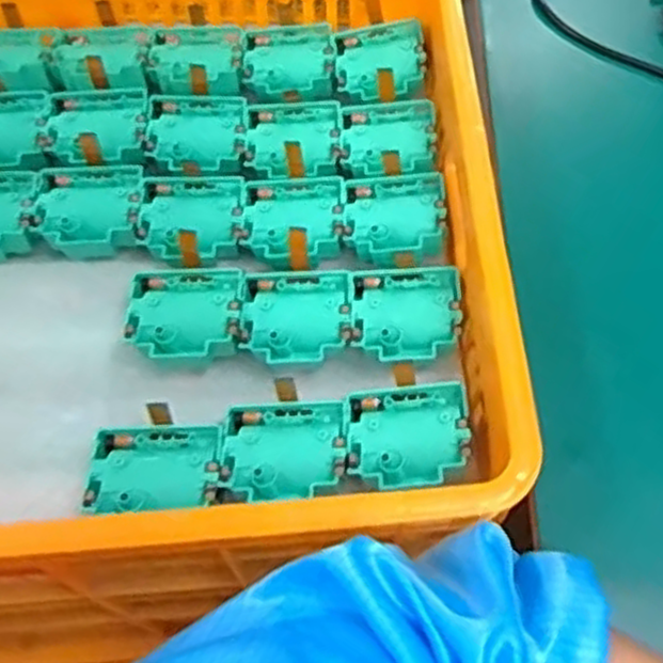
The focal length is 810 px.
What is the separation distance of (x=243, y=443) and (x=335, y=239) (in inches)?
6.47

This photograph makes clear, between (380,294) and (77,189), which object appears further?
(77,189)

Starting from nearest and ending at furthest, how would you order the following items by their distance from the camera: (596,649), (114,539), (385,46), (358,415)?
(596,649) → (114,539) → (358,415) → (385,46)

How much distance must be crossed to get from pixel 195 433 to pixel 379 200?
21.0 cm

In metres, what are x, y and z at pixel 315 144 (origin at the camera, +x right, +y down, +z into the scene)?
(-0.012, -0.146, 0.623)

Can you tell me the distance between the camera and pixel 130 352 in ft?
1.901

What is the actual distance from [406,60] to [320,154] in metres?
0.108

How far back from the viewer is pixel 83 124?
63.3 centimetres

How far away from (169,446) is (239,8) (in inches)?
14.93

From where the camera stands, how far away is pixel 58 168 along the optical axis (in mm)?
621

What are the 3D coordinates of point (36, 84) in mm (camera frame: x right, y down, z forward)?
(-229, -195, 649)

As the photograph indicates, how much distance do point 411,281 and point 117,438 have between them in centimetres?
21.1

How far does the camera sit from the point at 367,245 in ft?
1.867

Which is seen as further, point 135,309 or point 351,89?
point 351,89

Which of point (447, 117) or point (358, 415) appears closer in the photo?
point (358, 415)

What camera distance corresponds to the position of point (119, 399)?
56.8 centimetres

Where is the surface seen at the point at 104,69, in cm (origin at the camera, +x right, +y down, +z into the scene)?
(-17.6, -20.5, 63.8)

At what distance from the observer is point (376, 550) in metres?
0.365

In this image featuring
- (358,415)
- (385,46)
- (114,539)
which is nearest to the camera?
(114,539)

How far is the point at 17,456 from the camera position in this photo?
0.544 m

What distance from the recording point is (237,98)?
645 mm

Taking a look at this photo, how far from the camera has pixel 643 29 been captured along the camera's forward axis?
647 millimetres

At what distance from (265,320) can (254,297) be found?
0.071ft
